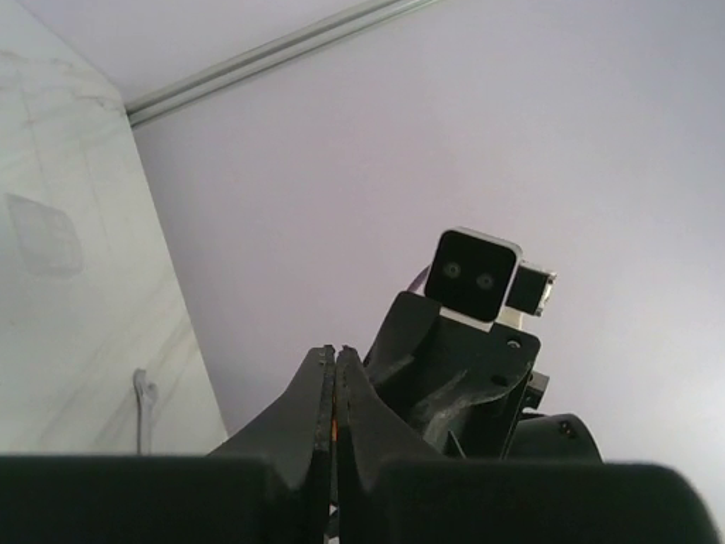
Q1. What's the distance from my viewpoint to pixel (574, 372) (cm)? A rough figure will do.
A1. 77 cm

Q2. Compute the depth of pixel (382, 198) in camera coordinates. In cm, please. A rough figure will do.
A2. 80 cm

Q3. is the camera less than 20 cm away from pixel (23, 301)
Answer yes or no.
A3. no

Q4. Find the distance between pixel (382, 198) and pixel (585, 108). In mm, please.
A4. 314 mm

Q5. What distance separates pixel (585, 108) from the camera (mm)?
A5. 801 mm

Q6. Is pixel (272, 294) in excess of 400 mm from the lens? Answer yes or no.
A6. yes

